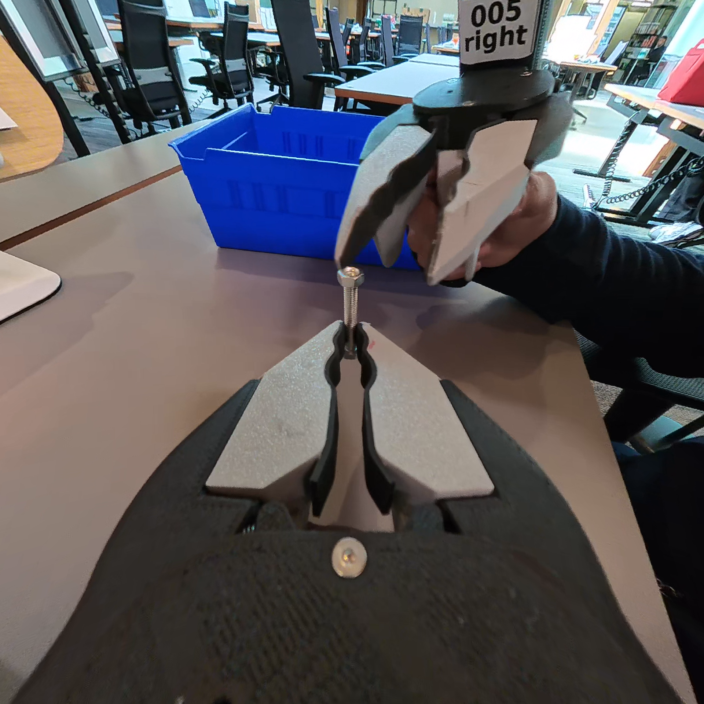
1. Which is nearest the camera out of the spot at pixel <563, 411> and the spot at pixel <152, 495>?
The spot at pixel <152, 495>.
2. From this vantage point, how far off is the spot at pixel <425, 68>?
~2400 mm.
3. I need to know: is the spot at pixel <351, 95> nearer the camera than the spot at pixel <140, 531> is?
No.
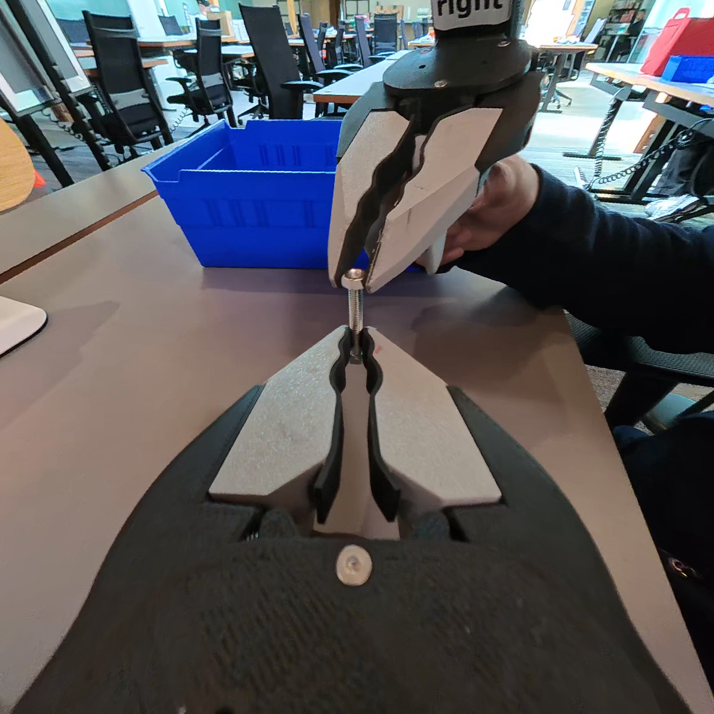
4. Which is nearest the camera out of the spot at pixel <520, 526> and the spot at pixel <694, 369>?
The spot at pixel <520, 526>.
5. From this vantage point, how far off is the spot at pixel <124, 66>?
~2108 mm.
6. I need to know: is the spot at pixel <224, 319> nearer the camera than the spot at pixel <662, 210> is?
Yes.
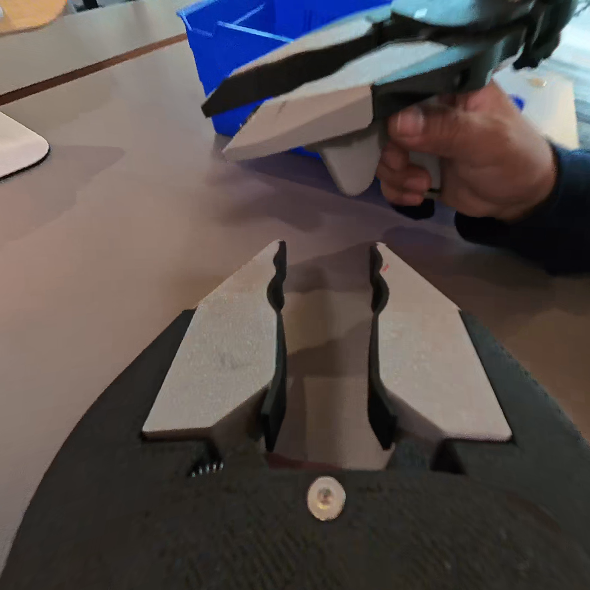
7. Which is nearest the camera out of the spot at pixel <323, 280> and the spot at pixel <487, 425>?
The spot at pixel <487, 425>.
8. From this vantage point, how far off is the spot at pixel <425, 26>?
~135 mm.
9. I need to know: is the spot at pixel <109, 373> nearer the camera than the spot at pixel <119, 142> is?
Yes.
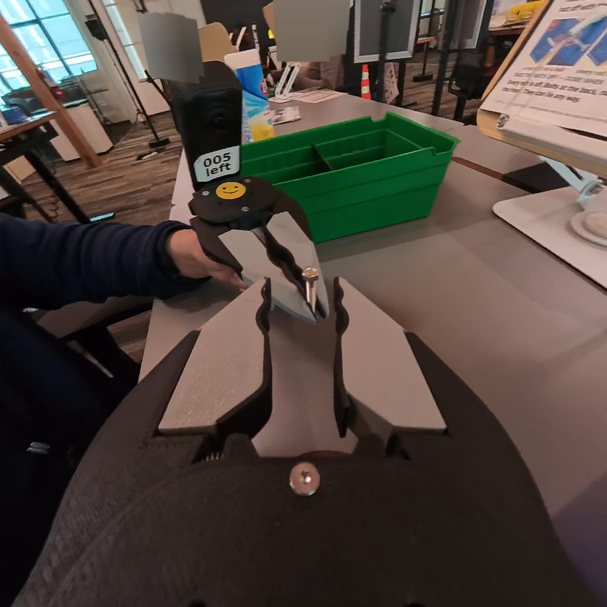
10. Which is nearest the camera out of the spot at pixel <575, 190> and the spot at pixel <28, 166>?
The spot at pixel <575, 190>.
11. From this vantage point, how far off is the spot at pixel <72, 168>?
~4217 mm.
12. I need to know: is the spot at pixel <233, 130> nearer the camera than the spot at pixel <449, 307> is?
Yes.
